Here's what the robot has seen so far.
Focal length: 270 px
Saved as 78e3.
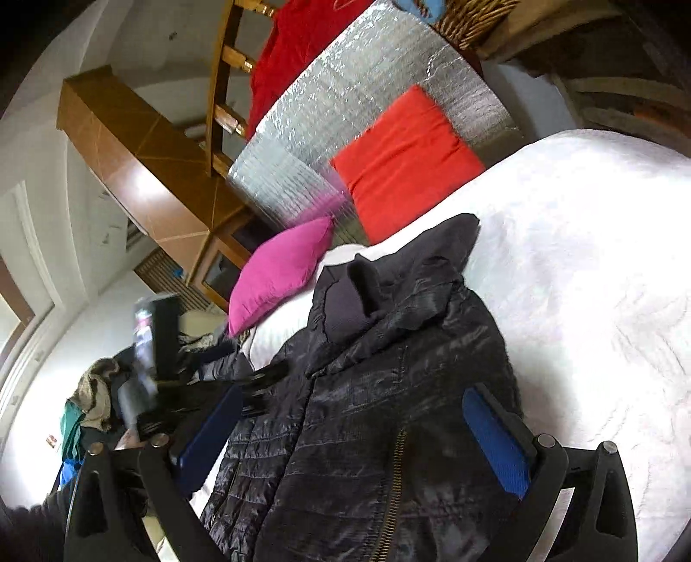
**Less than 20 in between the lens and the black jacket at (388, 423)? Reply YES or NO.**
YES

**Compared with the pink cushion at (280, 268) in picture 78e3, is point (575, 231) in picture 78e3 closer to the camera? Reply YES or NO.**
YES

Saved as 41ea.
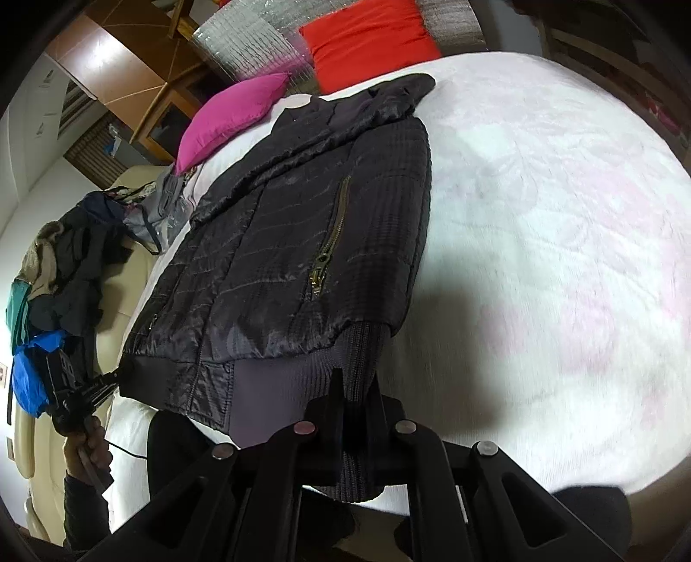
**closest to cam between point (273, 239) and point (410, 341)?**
point (410, 341)

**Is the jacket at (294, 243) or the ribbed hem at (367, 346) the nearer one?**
the ribbed hem

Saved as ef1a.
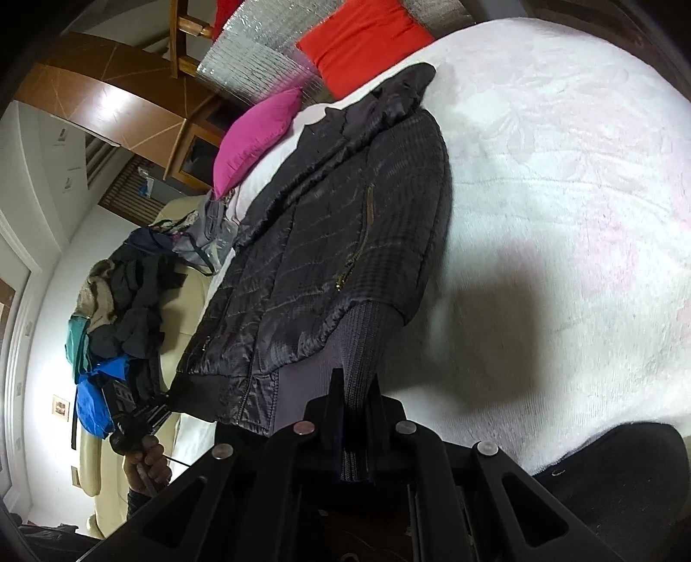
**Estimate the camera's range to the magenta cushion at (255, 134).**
24.2 in

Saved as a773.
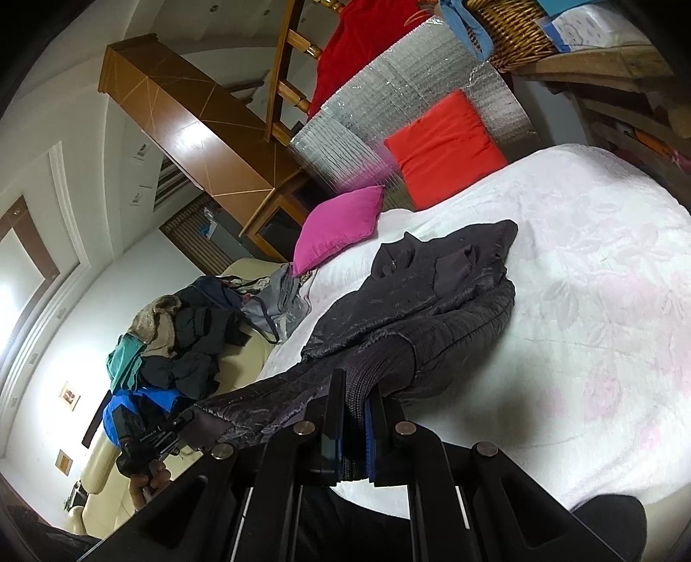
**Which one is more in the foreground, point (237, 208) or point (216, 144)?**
point (216, 144)

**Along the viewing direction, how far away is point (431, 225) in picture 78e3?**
18.3 in

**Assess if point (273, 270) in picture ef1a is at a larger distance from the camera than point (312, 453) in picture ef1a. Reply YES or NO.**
YES

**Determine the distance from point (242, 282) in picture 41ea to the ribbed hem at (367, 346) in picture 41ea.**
7.0 in

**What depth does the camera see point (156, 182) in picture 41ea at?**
28.1 in

